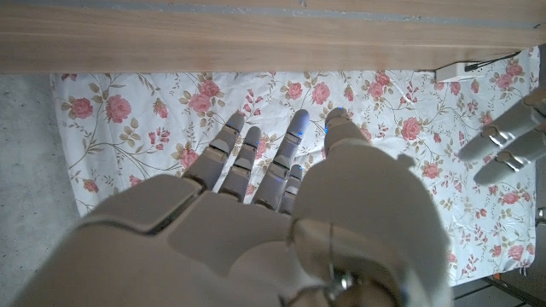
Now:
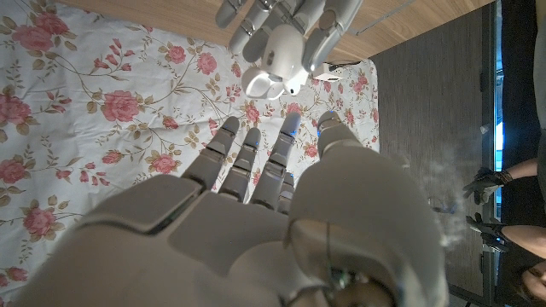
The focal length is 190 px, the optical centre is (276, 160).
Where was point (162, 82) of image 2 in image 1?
[283, 119]
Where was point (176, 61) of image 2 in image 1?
[294, 97]
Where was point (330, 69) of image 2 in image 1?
[467, 69]
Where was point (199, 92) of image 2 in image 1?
[313, 123]
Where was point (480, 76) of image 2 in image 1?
out of view
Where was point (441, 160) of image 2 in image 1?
out of view
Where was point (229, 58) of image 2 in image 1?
[342, 82]
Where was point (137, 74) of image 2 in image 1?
[265, 116]
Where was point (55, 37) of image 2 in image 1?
[211, 99]
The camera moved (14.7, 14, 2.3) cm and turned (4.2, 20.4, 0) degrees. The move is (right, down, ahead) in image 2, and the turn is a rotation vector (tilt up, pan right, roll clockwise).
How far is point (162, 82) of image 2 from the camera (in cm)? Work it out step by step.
Same point in image 1: (283, 119)
Lens distortion: small, but non-square pixels can throw off triangulation
Estimated depth ≈ 56.7 cm
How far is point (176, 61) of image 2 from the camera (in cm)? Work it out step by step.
Same point in image 1: (294, 97)
Lens distortion: small, but non-square pixels can throw off triangulation
Estimated depth ≈ 58.3 cm
